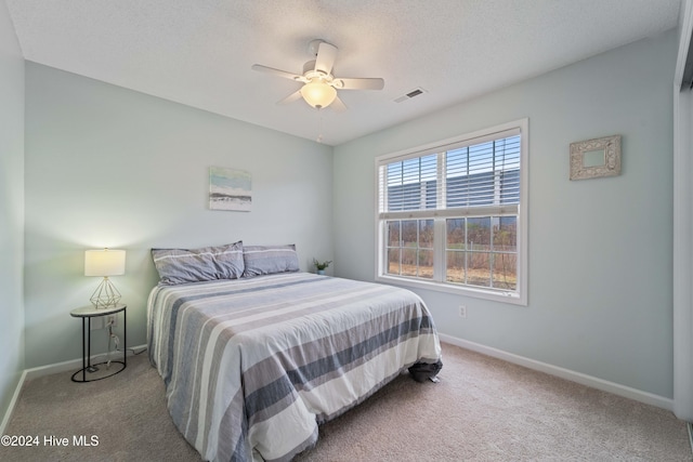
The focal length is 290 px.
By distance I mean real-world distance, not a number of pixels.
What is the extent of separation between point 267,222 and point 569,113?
3.35 meters

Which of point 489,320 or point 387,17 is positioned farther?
point 489,320

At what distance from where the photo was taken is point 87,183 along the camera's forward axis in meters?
2.59

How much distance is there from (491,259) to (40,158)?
413cm

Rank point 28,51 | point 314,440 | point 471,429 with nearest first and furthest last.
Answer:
point 314,440 → point 471,429 → point 28,51

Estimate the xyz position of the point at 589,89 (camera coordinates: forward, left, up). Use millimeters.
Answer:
(2262, -1917, 1118)

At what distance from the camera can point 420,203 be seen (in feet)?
11.4

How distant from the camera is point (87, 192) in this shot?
2588 mm

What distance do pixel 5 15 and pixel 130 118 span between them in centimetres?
107

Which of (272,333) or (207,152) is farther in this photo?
(207,152)

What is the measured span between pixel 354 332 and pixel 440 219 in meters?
1.93

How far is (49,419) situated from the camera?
180cm

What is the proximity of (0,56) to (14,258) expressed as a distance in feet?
4.21

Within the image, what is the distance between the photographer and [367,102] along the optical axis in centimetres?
302

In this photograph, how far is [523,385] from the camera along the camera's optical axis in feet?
7.38

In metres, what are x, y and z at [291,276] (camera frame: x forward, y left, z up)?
(3.25, 0.62, -0.51)

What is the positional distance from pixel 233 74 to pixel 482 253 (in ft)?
9.56

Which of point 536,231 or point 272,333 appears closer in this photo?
point 272,333

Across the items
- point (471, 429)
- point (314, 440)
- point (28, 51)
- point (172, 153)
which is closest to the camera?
point (314, 440)

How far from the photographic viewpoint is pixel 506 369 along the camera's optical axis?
2.52 m

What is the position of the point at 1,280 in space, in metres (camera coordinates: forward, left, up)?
(1.67, 2.01, -0.29)

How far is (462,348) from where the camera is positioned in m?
2.98

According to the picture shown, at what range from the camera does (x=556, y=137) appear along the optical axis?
7.97 ft
